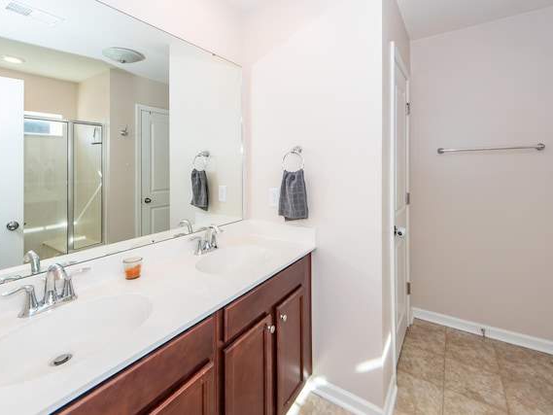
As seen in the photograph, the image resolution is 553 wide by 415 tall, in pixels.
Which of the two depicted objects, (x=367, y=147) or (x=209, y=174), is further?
(x=209, y=174)

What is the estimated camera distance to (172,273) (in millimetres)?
1228

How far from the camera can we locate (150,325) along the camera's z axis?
0.81 meters

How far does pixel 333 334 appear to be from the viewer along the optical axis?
61.0 inches

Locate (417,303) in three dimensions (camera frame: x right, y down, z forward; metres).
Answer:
(1.22, 0.83, 2.35)

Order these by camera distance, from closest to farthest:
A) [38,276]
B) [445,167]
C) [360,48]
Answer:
[38,276], [360,48], [445,167]

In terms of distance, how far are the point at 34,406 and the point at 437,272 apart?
2471 mm

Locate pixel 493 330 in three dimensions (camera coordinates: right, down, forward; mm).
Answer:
(1640, 933, 2031)

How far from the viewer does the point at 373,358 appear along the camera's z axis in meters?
1.42

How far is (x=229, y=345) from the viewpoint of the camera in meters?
1.01

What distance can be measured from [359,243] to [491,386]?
47.7 inches

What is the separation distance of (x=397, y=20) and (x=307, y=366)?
7.08 ft

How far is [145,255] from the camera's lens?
131 cm

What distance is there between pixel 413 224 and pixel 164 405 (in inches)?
85.3

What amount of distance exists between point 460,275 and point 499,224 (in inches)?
18.9

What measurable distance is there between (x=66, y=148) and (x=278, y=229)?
110 centimetres

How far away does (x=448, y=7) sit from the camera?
68.2 inches

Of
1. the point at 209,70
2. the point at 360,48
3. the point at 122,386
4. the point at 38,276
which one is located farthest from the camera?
the point at 209,70

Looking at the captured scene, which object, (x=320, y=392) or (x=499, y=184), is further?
(x=499, y=184)

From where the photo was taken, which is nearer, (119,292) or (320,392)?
(119,292)

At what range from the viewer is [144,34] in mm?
1329

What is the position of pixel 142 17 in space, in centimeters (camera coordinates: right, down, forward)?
(-61, -87, 130)

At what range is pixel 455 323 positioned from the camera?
7.15 feet
